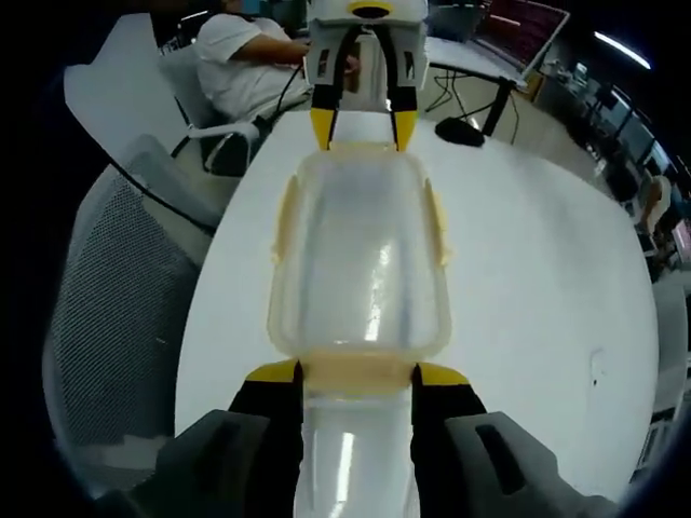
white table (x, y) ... <541, 270>
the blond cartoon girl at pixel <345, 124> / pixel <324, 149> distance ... not found
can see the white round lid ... no
